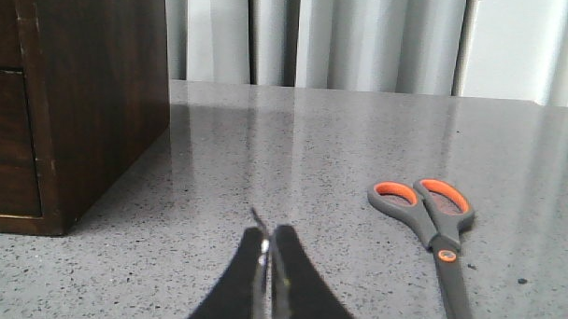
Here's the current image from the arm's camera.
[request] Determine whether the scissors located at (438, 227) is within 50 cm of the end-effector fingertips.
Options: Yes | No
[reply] Yes
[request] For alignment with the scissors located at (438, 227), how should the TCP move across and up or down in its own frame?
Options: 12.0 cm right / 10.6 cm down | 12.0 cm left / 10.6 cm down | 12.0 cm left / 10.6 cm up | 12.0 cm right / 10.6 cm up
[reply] 12.0 cm right / 10.6 cm down
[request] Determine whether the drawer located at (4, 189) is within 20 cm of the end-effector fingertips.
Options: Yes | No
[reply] No
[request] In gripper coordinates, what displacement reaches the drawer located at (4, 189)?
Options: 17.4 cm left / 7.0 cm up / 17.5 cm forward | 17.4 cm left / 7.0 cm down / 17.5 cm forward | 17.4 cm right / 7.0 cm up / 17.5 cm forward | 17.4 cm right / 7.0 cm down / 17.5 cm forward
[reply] 17.4 cm left / 7.0 cm down / 17.5 cm forward
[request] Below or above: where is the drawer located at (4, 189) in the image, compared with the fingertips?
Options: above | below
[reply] above
